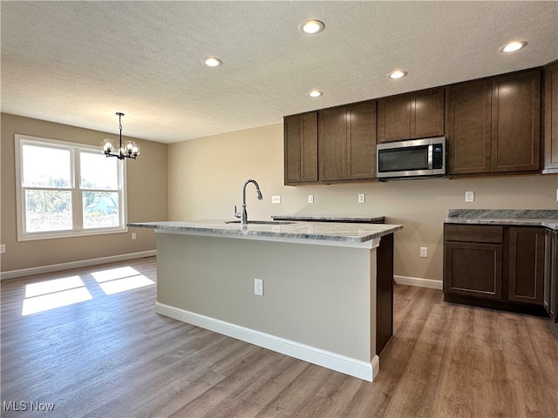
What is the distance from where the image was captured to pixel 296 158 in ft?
14.3

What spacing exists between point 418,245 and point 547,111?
1.85 meters

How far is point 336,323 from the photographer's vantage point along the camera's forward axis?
1893 mm

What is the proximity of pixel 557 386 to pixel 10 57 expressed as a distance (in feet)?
15.2

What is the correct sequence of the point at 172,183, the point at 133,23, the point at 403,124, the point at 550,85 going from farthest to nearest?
the point at 172,183
the point at 403,124
the point at 550,85
the point at 133,23

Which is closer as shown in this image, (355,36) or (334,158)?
(355,36)

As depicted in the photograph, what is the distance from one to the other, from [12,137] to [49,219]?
1.29 meters

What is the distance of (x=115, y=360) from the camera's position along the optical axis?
2008mm

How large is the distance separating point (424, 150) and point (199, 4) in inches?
105

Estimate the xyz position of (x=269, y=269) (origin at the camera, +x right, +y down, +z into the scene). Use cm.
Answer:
(-7, 45, 217)

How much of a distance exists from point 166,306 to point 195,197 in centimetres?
342

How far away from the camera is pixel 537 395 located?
1.61 metres

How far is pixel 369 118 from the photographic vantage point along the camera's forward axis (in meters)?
3.73

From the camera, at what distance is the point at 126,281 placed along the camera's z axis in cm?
408

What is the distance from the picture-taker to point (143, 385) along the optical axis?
174 cm

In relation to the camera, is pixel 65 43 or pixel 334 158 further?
pixel 334 158

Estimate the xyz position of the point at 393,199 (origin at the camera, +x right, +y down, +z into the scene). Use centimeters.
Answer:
(151, -12, 389)

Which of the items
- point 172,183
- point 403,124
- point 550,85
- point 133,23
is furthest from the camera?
point 172,183

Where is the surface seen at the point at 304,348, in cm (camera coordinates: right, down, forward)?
(18, 96, 201)

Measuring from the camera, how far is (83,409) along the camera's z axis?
1533 mm

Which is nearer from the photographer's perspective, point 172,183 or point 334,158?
point 334,158

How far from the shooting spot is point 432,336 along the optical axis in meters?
2.34

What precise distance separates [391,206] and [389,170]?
59 centimetres
